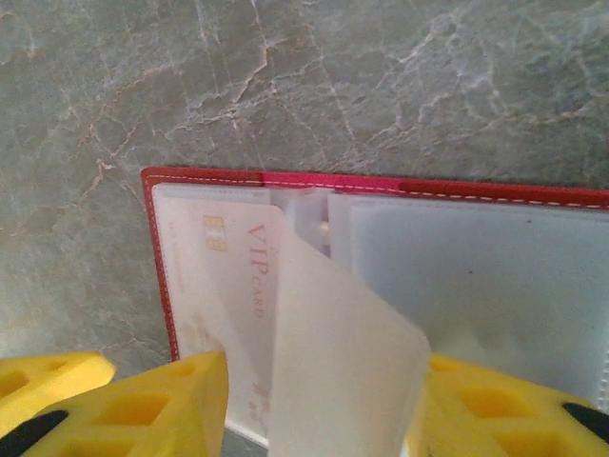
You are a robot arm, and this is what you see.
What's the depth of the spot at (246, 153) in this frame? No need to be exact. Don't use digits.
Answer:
twelve centimetres
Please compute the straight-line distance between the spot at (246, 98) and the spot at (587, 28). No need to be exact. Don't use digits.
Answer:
eight centimetres
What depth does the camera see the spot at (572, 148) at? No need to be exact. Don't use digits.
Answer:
seven centimetres
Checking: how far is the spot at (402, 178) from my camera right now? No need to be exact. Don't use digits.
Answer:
nine centimetres
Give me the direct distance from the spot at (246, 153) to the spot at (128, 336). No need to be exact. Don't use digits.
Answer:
fourteen centimetres
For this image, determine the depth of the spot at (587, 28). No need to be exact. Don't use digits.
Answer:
six centimetres
